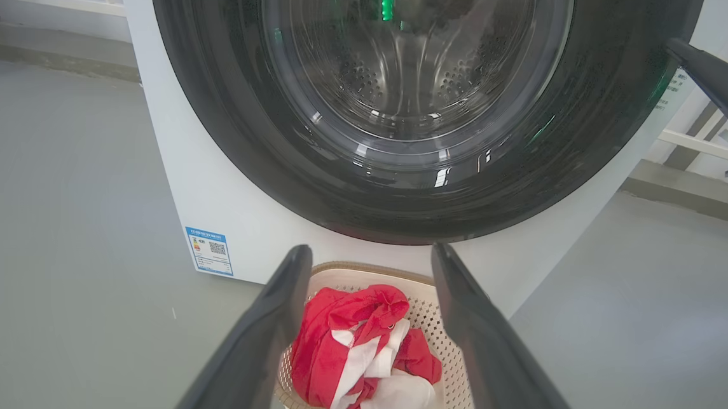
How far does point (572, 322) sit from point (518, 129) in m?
0.571

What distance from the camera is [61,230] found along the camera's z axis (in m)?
0.654

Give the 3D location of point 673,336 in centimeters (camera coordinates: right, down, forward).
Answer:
(75.9, 32.3, 67.9)

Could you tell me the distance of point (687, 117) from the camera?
46.85 inches

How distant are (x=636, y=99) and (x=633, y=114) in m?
0.015

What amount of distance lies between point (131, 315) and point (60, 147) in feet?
2.143

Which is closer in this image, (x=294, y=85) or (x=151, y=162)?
(x=294, y=85)

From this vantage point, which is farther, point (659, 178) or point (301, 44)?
point (659, 178)

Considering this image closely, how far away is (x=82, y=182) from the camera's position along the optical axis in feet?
2.527

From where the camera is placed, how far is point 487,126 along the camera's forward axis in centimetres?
37.7

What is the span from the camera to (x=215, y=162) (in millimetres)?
440

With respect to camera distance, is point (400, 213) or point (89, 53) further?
point (89, 53)

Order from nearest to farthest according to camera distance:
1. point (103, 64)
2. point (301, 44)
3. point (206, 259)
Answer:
point (301, 44)
point (206, 259)
point (103, 64)

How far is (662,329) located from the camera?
0.696 meters

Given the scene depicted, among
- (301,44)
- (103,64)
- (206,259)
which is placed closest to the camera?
(301,44)

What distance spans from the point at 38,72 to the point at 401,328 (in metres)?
1.650

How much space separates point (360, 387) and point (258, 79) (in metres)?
0.421

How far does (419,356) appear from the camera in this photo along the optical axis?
490 mm

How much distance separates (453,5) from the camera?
1.029 ft

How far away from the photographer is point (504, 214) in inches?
14.94

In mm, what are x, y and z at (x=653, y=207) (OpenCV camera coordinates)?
(1187, 10, 1191)

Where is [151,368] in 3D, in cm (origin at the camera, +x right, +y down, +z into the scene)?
(-33.9, 26.2, 47.2)

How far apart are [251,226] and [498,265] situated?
40.3cm
